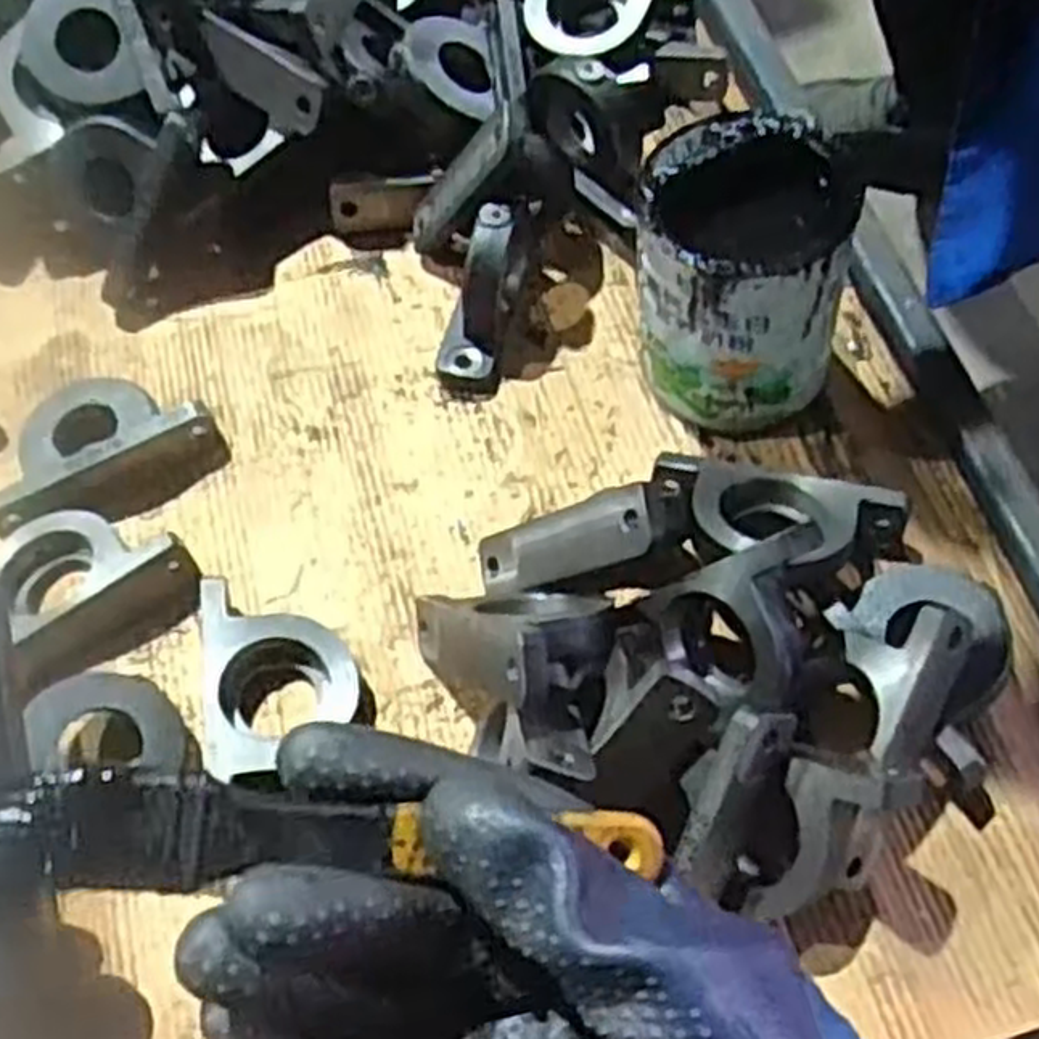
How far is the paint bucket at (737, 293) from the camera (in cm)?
73.0
